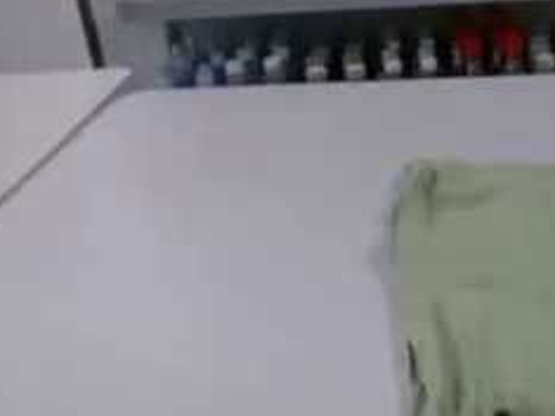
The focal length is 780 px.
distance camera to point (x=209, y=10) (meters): 1.397
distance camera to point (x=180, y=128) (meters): 0.624
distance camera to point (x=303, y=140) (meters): 0.569
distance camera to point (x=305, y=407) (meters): 0.308
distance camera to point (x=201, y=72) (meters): 1.516
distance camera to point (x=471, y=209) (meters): 0.422
